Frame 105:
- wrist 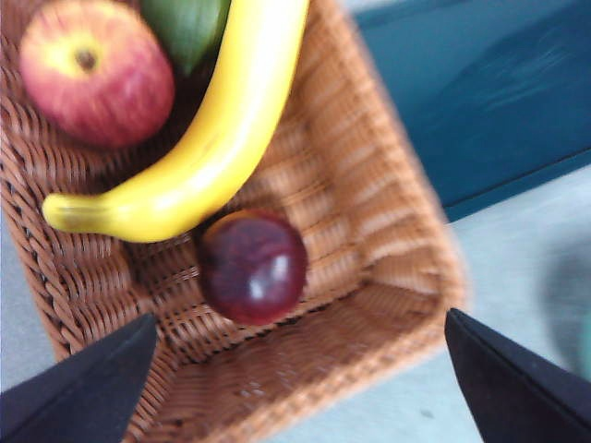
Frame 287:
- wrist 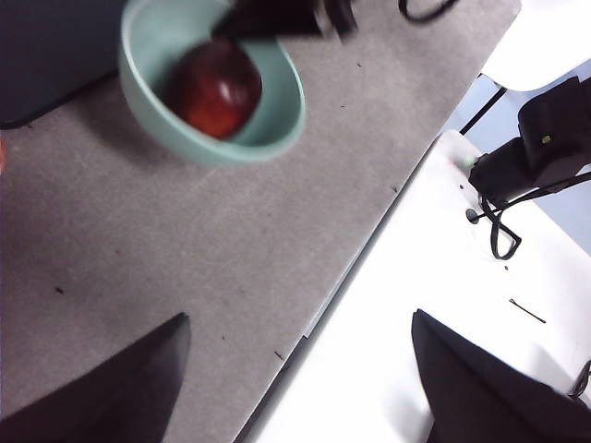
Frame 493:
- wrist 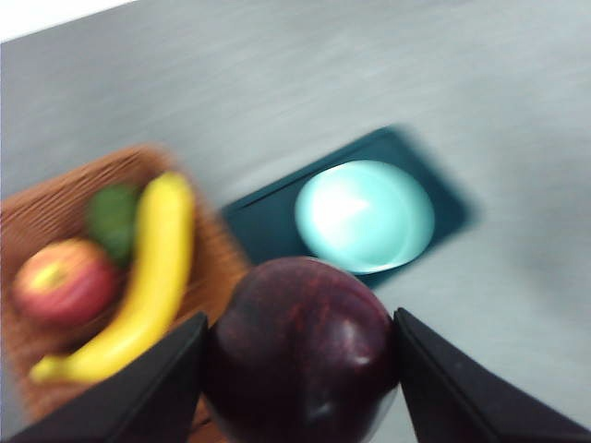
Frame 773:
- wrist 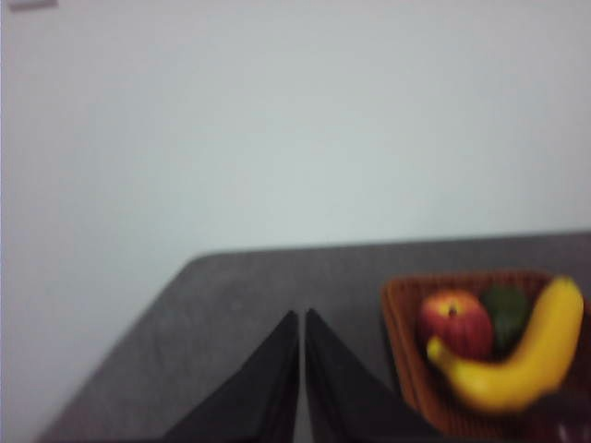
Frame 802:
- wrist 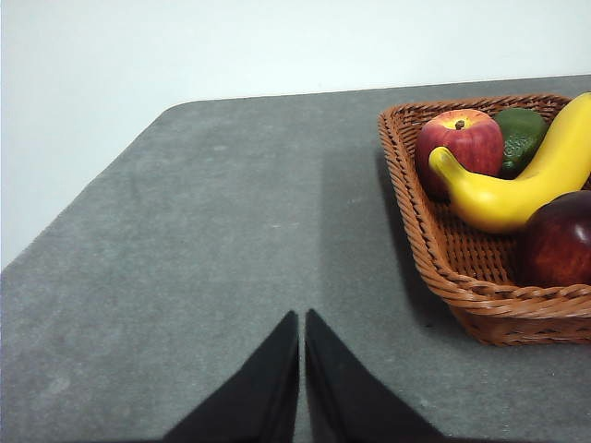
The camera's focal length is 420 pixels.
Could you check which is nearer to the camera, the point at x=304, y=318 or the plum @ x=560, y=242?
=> The plum @ x=560, y=242
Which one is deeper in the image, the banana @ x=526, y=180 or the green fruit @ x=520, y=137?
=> The green fruit
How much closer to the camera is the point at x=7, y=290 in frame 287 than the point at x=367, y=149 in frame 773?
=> 44.9 cm
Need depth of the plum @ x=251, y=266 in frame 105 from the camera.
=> 19.7 cm
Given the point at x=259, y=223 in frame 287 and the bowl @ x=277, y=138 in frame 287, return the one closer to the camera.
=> The bowl @ x=277, y=138 in frame 287
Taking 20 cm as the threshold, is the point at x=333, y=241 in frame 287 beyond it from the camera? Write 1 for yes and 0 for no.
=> 1
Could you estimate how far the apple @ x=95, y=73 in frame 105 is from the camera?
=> 19.3 cm
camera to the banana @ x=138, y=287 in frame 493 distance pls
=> 36.9 cm
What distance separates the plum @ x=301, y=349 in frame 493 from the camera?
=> 9.7 cm
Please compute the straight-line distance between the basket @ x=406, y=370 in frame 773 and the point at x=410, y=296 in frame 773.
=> 14.9 cm
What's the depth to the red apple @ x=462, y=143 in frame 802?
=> 32.1 cm
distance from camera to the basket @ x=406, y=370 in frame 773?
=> 33.4 cm
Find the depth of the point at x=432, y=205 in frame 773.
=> 73.5 cm
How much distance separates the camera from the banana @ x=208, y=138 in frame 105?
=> 22.0 cm
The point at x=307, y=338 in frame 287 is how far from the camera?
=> 34.3 cm
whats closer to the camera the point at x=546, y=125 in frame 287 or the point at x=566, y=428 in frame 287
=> The point at x=566, y=428 in frame 287
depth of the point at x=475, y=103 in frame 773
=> 68.1 cm
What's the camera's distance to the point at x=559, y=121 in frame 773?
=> 68.8 cm
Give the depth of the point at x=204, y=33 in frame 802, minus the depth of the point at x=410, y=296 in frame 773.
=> 17.8 cm
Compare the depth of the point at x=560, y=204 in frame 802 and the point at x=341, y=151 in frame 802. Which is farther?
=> The point at x=341, y=151 in frame 802
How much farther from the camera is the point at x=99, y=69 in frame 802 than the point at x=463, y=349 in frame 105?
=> 57.5 cm
